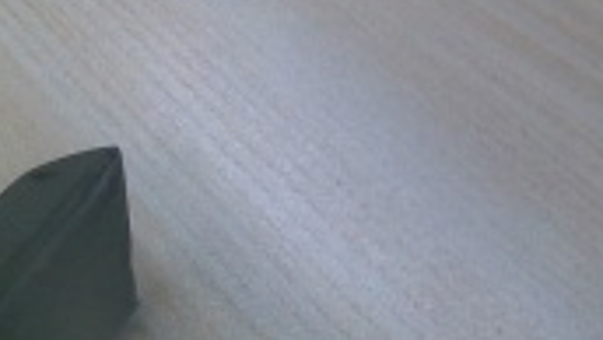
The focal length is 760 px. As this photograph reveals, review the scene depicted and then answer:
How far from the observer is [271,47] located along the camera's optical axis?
12.3 cm

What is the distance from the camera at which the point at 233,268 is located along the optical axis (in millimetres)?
107

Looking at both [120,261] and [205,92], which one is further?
[205,92]

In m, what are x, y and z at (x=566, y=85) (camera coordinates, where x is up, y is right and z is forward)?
(0.013, 0.041, 0.116)

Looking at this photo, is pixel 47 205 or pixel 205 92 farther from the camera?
pixel 205 92

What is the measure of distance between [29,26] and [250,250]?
5.5 centimetres

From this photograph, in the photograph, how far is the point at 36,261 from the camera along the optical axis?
0.234ft

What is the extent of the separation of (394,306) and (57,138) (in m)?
0.056

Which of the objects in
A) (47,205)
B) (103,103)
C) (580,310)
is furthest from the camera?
(103,103)

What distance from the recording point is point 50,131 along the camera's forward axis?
4.67 inches

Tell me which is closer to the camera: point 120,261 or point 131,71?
point 120,261

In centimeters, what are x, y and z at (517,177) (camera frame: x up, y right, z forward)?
(-0.1, 3.2, 11.0)

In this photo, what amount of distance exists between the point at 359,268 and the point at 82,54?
57 millimetres

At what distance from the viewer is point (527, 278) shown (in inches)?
4.04

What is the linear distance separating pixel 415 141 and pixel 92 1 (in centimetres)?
5.9

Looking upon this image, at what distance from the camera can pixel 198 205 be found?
0.365 feet

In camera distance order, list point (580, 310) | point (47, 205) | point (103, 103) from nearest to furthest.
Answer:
point (47, 205), point (580, 310), point (103, 103)

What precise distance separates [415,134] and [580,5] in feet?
0.123

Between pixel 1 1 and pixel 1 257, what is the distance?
7.5cm

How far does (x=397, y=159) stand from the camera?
0.112 meters

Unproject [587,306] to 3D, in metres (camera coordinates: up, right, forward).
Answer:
(-0.018, 0.038, 0.100)

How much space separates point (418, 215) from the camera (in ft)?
0.354

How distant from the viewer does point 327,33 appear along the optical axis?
0.124 m
